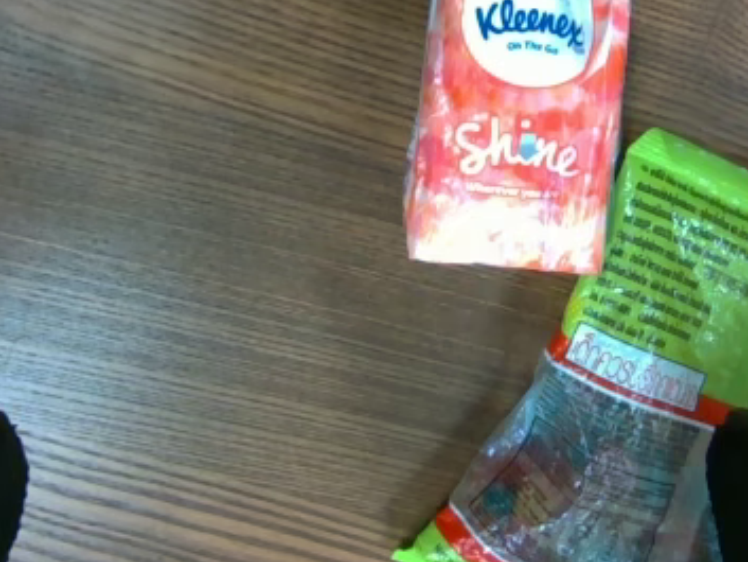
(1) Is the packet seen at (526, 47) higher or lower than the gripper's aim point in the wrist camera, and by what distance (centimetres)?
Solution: up: 3
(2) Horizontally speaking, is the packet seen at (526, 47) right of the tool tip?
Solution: yes
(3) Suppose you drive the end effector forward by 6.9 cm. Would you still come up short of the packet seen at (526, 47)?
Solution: yes
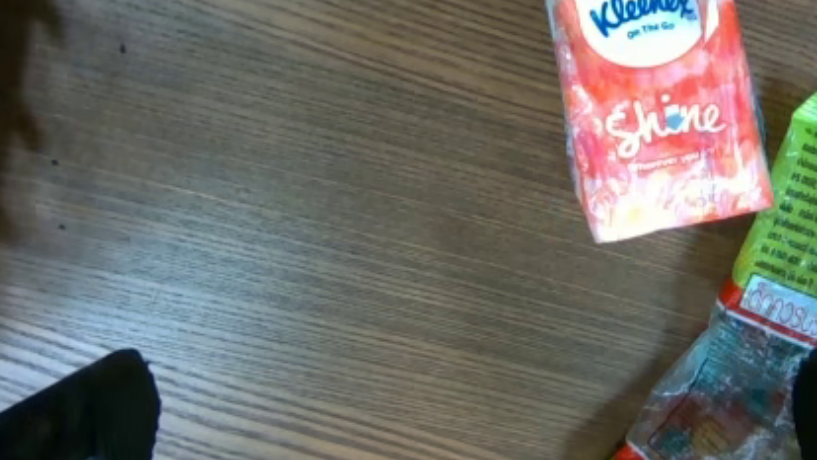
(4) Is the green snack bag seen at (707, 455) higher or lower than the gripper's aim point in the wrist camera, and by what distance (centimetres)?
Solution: down: 11
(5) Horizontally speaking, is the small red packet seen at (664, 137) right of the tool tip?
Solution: yes
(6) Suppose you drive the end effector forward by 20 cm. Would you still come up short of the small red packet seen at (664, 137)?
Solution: no
